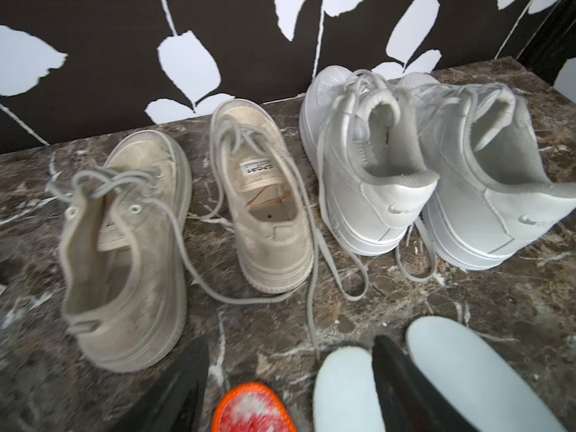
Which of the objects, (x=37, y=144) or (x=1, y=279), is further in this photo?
(x=37, y=144)

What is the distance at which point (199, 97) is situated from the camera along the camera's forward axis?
0.383 m

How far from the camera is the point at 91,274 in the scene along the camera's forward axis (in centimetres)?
20.5

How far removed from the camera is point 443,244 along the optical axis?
0.263 metres

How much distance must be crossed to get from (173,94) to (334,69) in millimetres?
248

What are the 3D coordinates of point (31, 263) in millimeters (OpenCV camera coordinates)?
(-282, 49, 266)

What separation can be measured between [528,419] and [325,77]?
0.395 m

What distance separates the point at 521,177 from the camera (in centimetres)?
23.0

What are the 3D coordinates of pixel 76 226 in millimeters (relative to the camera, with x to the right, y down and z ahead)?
(-167, 8, 191)

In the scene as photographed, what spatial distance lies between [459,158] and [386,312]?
15.4cm

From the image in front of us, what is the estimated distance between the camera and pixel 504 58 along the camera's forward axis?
1.568 ft

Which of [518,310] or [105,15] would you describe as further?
[105,15]

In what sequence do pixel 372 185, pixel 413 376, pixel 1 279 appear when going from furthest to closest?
pixel 1 279, pixel 372 185, pixel 413 376

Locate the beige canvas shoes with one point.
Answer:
(126,261)

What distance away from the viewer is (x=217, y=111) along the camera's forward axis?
314mm

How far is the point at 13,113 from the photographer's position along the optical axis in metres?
0.323

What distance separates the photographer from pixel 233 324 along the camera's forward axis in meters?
0.238

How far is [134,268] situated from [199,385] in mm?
132
